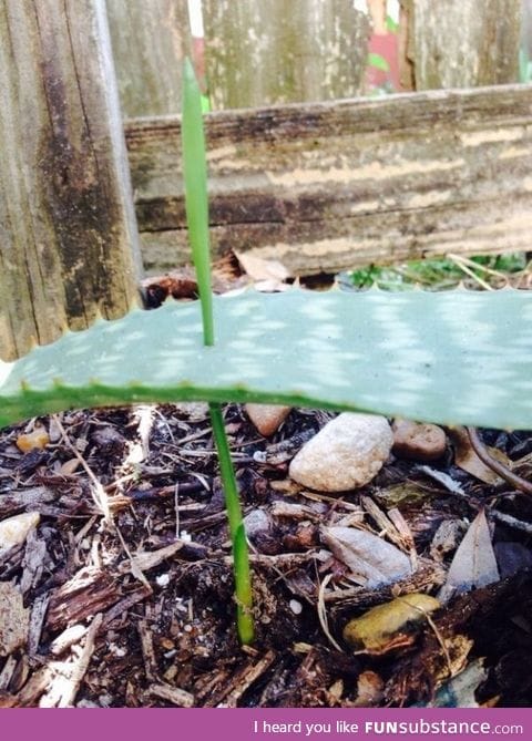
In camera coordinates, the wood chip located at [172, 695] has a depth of 18.9 inches.
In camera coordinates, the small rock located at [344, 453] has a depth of 23.0 inches.
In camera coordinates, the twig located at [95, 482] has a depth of 23.7 inches.
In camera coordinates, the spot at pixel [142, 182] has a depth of 30.2 inches.
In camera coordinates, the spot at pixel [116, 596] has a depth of 20.8 inches.
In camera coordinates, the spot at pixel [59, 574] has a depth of 21.6 inches.
